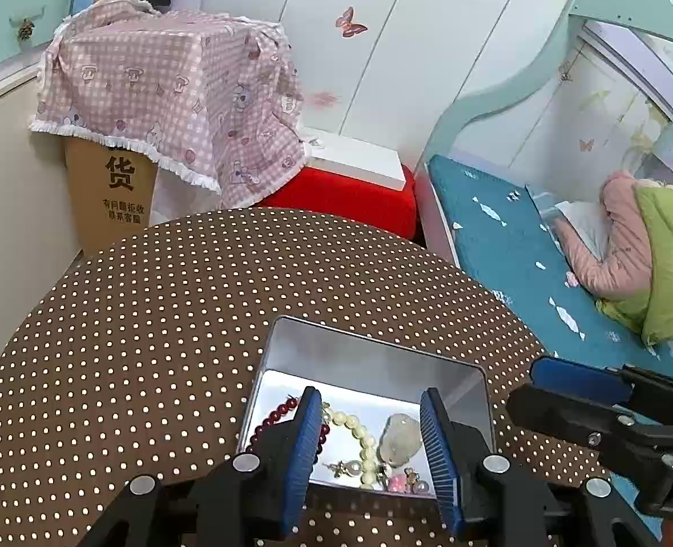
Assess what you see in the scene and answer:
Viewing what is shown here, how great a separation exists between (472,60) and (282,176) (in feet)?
3.007

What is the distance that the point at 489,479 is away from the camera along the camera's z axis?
66 mm

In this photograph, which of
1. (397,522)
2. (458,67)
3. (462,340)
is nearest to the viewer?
(397,522)

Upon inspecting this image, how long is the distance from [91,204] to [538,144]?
1.816 metres

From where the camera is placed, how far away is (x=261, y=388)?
0.236 m

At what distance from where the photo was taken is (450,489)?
0.227ft

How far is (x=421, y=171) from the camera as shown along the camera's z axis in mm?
1483

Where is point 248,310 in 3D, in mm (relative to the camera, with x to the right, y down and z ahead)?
(-74, 30, 287)

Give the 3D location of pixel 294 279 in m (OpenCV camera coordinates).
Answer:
(-0.039, 0.005, 0.327)

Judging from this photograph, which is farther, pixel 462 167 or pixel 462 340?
pixel 462 167

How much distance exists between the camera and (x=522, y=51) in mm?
1101

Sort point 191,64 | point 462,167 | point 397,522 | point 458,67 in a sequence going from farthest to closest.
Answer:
point 462,167
point 458,67
point 191,64
point 397,522

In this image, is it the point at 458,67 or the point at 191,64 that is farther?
the point at 458,67

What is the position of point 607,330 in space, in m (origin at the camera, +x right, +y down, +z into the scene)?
(0.937, 0.178, 0.935)

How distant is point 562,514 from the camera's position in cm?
5.1

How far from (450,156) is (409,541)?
5.133 ft

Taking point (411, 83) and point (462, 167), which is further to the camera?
point (462, 167)

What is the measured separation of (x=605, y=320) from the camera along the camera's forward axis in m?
0.976

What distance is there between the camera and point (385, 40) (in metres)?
1.170

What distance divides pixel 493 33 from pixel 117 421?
5.267ft

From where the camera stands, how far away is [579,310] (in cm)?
96.5

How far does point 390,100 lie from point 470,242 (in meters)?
0.744

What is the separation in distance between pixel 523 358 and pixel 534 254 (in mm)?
955
